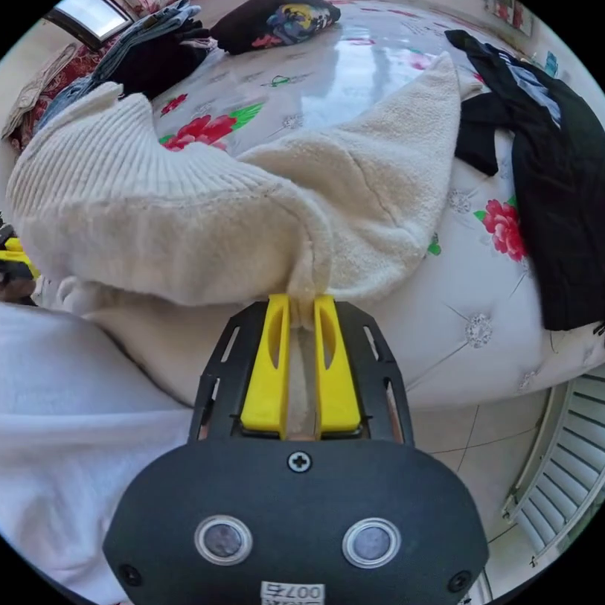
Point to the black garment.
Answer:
(574, 197)

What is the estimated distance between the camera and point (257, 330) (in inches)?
3.60

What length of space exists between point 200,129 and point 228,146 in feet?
0.31

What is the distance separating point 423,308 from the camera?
0.17 m

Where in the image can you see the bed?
[351,77]

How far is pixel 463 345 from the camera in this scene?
16.1 cm

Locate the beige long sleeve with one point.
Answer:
(180,212)

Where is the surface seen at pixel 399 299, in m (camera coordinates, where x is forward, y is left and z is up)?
(0.177, -0.087, 0.002)

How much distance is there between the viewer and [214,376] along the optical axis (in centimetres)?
7.2

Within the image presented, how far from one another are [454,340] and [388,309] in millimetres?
71

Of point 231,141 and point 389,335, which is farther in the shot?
point 231,141

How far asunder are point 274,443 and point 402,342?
157 mm

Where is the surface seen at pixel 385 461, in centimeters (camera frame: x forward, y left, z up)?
(4.4, -2.3, -4.2)

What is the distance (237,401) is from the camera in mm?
64

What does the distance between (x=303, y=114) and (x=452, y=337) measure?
0.32 metres

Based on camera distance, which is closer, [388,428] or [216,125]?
[388,428]

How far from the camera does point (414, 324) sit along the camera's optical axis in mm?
172

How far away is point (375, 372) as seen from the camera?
0.245ft

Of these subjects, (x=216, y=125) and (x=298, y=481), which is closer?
(x=298, y=481)

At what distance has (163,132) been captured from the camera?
25.9 cm
